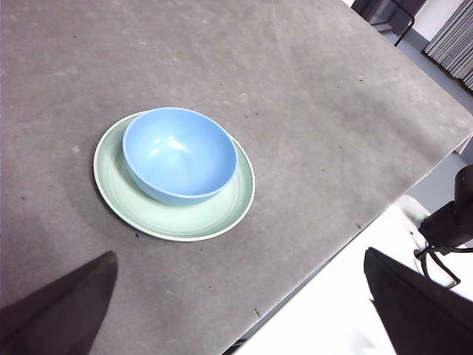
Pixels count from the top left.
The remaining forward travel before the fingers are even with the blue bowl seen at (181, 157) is 33 cm.
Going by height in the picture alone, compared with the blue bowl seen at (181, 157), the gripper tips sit lower.
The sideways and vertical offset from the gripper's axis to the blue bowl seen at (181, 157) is 8 cm to the left and 6 cm down.
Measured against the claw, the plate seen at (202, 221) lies left.
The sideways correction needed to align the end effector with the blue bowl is 8 cm to the left.
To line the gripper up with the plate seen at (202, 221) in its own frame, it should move 5 cm to the left and 12 cm down.
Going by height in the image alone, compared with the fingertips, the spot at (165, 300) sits lower.
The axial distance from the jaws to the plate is 26 cm.
